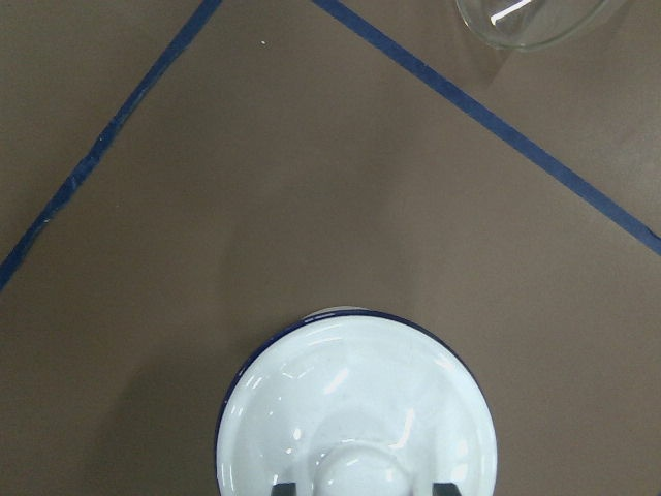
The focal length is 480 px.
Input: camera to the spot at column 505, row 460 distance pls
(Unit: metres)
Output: ~0.285 metres.
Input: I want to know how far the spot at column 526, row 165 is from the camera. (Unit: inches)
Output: ~11.4 inches.
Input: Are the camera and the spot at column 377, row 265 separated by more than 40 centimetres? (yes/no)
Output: No.
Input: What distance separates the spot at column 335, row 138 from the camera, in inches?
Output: ~11.4 inches.
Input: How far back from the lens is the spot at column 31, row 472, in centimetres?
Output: ~28.2 centimetres.
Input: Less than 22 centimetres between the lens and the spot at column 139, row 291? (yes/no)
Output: No.
